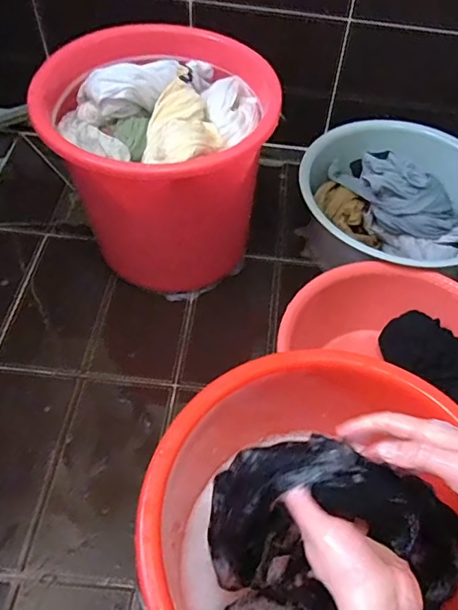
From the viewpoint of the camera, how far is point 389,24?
1006 millimetres

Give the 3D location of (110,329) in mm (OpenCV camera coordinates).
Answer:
(-201, 44, 888)

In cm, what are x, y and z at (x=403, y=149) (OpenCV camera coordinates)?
(33.0, -29.1, 96.5)

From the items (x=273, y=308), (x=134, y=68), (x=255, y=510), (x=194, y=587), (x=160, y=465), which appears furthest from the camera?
(x=273, y=308)

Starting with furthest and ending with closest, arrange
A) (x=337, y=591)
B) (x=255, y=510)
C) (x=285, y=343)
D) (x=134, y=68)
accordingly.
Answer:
(x=285, y=343) > (x=134, y=68) > (x=255, y=510) > (x=337, y=591)

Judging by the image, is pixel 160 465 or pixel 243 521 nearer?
pixel 243 521

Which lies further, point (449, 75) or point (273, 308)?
point (449, 75)

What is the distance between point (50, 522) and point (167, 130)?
21.97 inches

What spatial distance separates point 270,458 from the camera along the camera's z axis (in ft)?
1.42

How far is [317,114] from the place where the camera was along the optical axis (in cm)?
114.5

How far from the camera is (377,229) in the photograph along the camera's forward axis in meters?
0.95

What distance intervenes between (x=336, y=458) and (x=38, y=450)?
522 millimetres

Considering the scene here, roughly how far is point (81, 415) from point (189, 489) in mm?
278

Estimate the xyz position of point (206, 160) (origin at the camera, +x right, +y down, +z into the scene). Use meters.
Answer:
(-0.029, -0.195, 0.710)

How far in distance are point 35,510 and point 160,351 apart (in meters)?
0.31

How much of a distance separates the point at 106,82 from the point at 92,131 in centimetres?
7.3

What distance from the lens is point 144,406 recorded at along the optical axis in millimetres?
819

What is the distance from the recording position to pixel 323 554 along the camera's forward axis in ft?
1.14

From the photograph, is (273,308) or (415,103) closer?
(273,308)

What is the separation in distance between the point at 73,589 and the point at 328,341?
52.8cm

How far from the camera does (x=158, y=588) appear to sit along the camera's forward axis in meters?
0.39

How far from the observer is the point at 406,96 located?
110.9 centimetres

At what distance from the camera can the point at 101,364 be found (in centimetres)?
86.4
